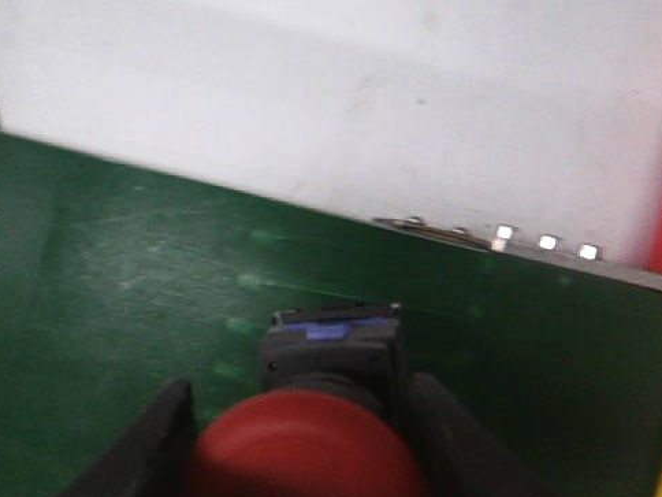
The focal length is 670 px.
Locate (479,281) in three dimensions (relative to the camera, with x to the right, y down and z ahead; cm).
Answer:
(4.7, 1.0, 21.9)

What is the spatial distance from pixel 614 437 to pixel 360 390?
0.480ft

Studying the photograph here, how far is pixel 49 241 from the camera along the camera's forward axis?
21.1cm

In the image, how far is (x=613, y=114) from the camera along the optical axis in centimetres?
28.9

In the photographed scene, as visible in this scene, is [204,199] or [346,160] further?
[346,160]

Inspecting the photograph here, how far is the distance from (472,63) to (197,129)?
0.118m

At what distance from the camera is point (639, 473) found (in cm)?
22.5

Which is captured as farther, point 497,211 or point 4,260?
point 497,211

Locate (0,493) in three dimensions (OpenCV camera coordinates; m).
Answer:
(-0.107, 0.079, 0.214)

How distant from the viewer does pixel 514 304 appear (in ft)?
0.721

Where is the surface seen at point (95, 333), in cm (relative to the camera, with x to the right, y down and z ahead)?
(-7.6, 2.7, 21.4)

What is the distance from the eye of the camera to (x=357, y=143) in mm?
284

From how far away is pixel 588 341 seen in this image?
0.727ft

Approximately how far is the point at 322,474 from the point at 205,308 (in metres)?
0.132

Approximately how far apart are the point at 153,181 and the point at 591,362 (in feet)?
0.496

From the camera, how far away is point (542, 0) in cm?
28.6

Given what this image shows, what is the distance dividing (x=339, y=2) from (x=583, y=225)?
0.453 feet

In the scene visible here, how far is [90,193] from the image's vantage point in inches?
8.31

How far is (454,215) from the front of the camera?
0.288m

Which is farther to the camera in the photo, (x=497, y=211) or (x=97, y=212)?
(x=497, y=211)
